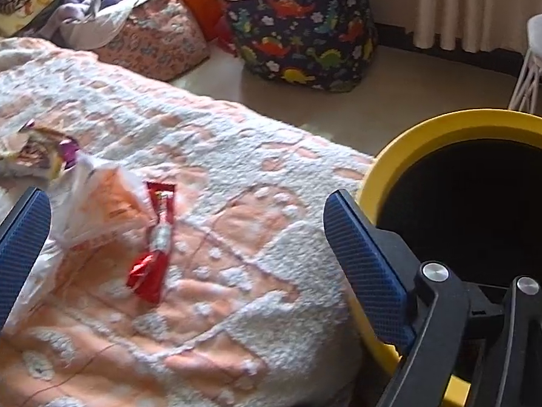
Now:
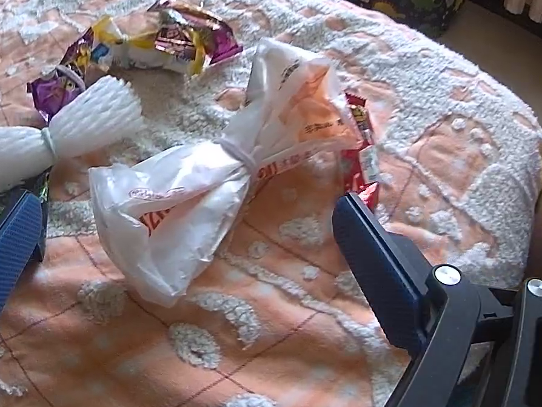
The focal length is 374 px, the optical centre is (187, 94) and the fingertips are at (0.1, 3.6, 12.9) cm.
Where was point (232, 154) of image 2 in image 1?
[51, 236]
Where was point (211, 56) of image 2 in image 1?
[65, 163]
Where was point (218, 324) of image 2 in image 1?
[49, 350]
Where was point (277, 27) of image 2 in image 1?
[123, 131]
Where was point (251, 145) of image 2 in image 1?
[63, 229]
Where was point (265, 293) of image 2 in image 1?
[80, 330]
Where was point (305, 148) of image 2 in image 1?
[110, 228]
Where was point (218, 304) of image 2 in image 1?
[48, 336]
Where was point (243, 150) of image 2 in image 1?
[57, 232]
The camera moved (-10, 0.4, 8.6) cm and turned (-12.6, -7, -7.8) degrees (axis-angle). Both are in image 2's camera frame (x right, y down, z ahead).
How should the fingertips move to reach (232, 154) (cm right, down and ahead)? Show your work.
Same point in image 1: (51, 236)
Lens distortion: too large to triangulate
Depth by eye ≈ 18.4 cm
Right of the camera = (x - centre x) × depth / focal length = (232 - 187) × 18.4 / 374 = 2.2 cm
Down from the camera = (y - centre y) × depth / focal length = (154 - 94) × 18.4 / 374 = 3.0 cm
Offset = (right, down, depth) - fingertips = (2.2, 3.0, 18.4) - (0.1, 3.6, 12.9) = (2.1, -0.6, 5.5) cm
Between the fingers? no
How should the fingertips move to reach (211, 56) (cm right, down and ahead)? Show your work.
Same point in image 1: (65, 163)
Lens distortion: too large to triangulate
Depth by eye ≈ 28.9 cm
Right of the camera = (x - centre x) × depth / focal length = (211 - 187) × 28.9 / 374 = 1.9 cm
Down from the camera = (y - centre y) × depth / focal length = (56 - 94) × 28.9 / 374 = -2.9 cm
Offset = (right, down, depth) - fingertips = (1.9, -2.9, 28.9) - (0.1, 3.6, 12.9) = (1.8, -6.5, 16.0) cm
Between the fingers? no
